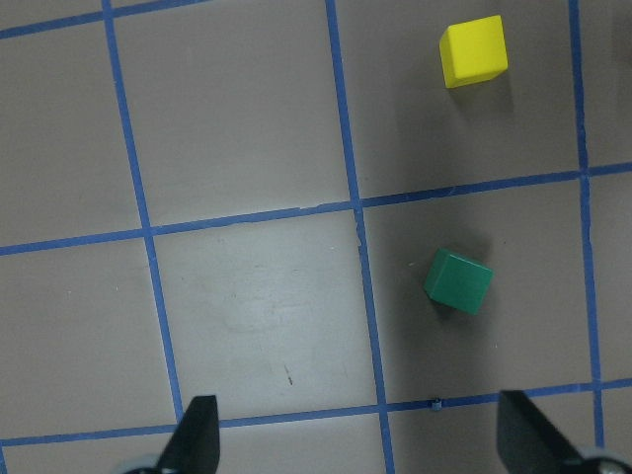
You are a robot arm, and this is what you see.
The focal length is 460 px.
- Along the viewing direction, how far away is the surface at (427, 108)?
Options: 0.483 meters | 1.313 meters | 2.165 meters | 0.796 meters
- 0.483 meters
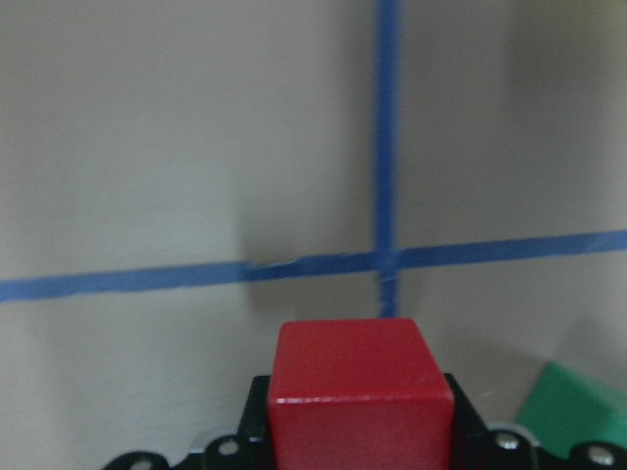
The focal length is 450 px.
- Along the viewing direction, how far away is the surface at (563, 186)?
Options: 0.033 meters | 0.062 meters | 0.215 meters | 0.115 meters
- 0.215 meters
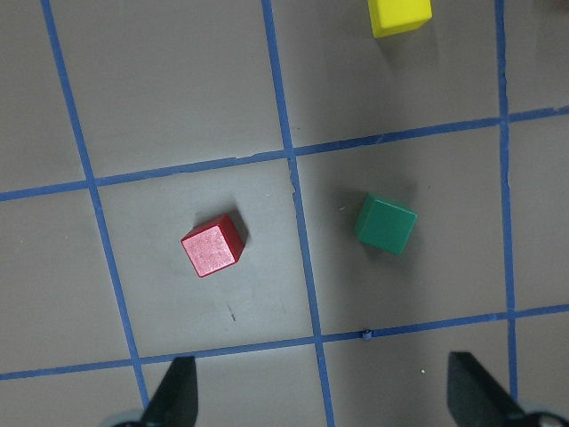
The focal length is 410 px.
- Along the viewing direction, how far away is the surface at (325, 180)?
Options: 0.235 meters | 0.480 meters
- 0.480 meters
